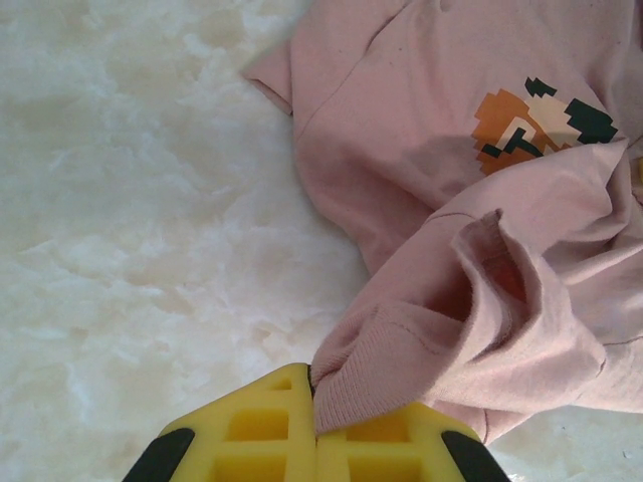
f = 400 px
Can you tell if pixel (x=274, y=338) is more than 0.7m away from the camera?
No.

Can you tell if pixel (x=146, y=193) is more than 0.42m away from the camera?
No.

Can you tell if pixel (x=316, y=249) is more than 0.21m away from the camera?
Yes.

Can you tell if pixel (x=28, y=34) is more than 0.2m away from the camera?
Yes.

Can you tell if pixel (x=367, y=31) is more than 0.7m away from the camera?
No.

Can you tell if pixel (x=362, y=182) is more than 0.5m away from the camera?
No.

